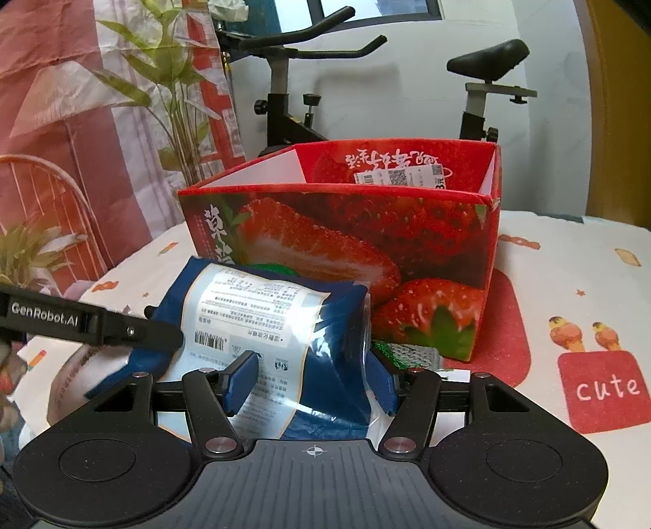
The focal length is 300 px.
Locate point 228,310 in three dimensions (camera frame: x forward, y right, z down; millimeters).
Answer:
(163, -46, 14)

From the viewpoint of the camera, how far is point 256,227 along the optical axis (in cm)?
25.6

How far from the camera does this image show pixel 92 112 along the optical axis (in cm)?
39.7

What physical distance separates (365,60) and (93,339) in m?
1.177

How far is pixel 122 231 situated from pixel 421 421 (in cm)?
63.1

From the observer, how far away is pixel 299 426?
138 mm

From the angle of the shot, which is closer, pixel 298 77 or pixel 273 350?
pixel 273 350

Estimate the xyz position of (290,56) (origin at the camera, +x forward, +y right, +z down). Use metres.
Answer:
(0.728, -0.063, -0.690)

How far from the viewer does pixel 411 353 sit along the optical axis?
0.215 meters

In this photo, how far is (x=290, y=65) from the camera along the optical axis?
3.240 feet

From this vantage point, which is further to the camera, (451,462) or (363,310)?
(363,310)

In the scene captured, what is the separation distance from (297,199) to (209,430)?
7.10 inches

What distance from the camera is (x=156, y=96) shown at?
527 millimetres

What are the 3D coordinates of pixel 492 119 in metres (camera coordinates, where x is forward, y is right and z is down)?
(0.819, 0.644, -0.584)

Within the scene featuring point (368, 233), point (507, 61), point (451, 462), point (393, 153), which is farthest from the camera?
point (507, 61)

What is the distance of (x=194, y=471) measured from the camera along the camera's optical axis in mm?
48

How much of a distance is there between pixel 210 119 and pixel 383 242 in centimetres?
72.2

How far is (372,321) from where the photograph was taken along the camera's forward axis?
23.8 cm

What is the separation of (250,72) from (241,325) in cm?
129.3

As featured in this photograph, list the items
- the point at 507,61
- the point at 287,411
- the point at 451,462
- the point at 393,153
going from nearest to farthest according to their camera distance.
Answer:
1. the point at 451,462
2. the point at 287,411
3. the point at 393,153
4. the point at 507,61

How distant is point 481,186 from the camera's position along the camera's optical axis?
0.316m

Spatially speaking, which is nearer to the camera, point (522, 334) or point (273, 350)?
point (273, 350)

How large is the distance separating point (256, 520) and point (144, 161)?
0.687 metres
